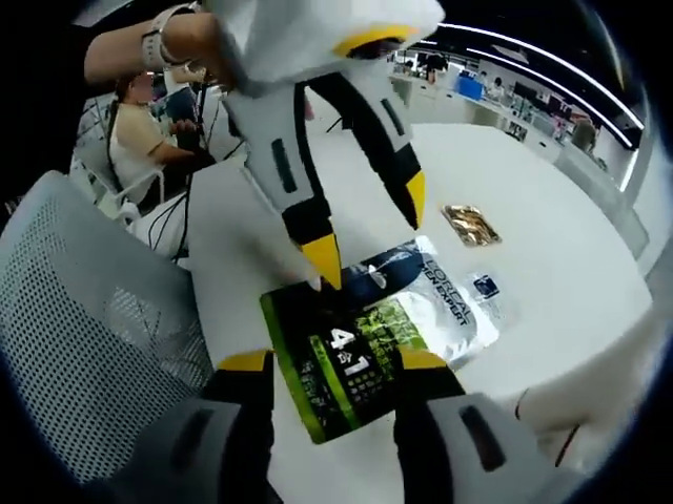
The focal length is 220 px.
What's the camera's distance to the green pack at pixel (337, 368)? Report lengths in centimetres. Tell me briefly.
Approximately 12.7 cm.
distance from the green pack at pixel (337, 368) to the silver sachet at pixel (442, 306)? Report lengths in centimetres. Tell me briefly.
Roughly 9.2 cm in a straight line.
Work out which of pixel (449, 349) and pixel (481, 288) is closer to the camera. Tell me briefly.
The nearer one is pixel (449, 349).
